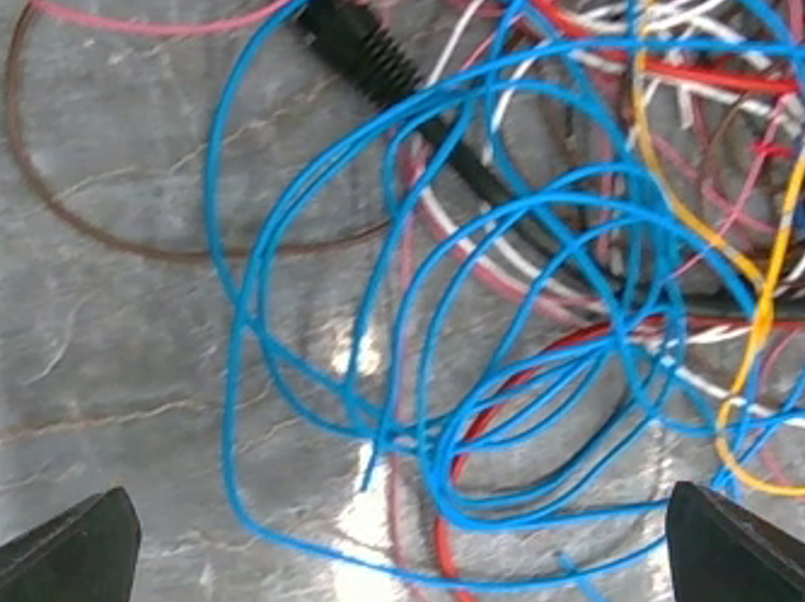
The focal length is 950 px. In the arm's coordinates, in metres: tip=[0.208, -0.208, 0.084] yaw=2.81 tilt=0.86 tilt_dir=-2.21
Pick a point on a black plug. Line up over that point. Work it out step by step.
Black plug: at (351, 32)
Where the gripper would land: (297, 458)
Gap right in the image ~ 0.009 m
Gap up in the image ~ 0.092 m
Image right, in the arm's axes = (cos(yaw), sin(yaw)) = (cos(2.81), sin(2.81)) = (-0.946, 0.326)
Image up, in the arm's axes = (-sin(yaw), cos(yaw)) = (-0.326, -0.946)
Move = gap right * image right + gap up * image up = 0.009 * (-0.946, 0.326) + 0.092 * (-0.326, -0.946) = (-0.039, -0.084) m
New position = tip + move = (0.208, -0.208) + (-0.039, -0.084) = (0.169, -0.292) m
Length of the move = sqrt((-0.039)**2 + (-0.084)**2) = 0.093 m
Lined up before moving (within 0.02 m)? 0.093 >= 0.02, so no
